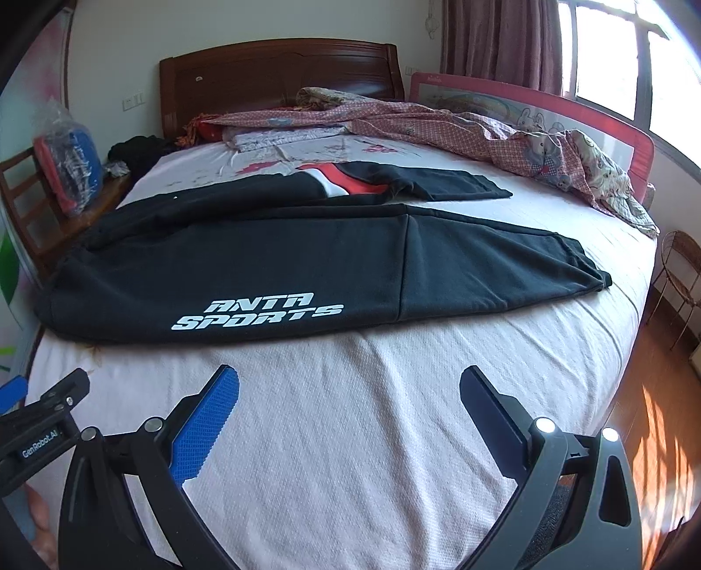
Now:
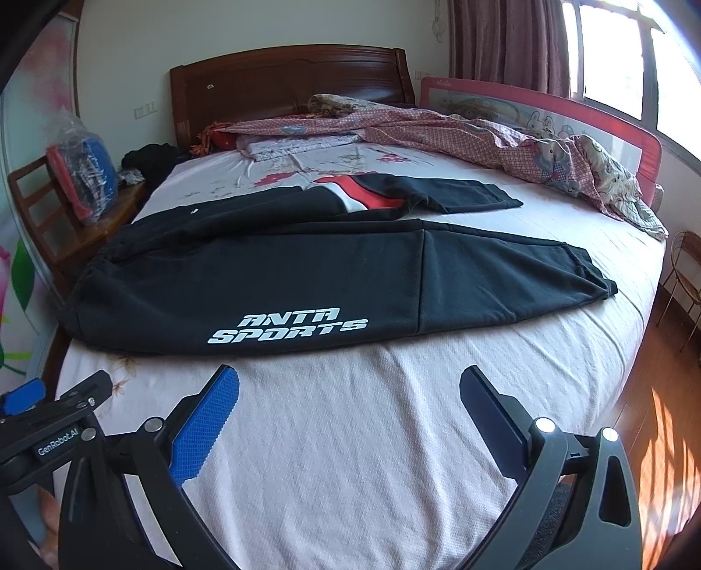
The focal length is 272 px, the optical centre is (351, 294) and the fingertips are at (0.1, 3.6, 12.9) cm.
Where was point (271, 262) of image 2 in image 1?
[245, 246]
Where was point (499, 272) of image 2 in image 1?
[488, 259]
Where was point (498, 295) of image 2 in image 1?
[487, 282]
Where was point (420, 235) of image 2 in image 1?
[404, 220]
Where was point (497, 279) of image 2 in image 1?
[487, 265]
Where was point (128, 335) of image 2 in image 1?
[96, 322]
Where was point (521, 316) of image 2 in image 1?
[513, 304]
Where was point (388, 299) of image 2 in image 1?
[367, 284]
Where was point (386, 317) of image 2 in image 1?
[364, 302]
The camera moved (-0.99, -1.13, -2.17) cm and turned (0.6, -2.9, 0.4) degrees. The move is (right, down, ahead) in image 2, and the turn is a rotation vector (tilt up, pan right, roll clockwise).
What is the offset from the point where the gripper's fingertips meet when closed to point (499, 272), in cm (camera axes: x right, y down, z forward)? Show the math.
Match in image 1: (488, 259)
Lens distortion: too large to triangulate
Estimated depth ≈ 28.6 cm
Right of the camera ≈ 17.6 cm
Down from the camera ≈ -2.6 cm
Offset = (right, down, depth) - fingertips = (17.6, -2.6, 28.6) - (0.1, 3.6, 12.9) = (17.5, -6.2, 15.7) cm
Would closing now pinch that exact spot? no
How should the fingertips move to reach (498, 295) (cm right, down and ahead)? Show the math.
Match in image 1: (487, 282)
Lens distortion: too large to triangulate
Estimated depth ≈ 26.2 cm
Right of the camera ≈ 15.9 cm
Down from the camera ≈ 0.1 cm
Offset = (right, down, depth) - fingertips = (15.9, 0.1, 26.2) - (0.1, 3.6, 12.9) = (15.8, -3.5, 13.3) cm
Would closing now pinch that exact spot? no
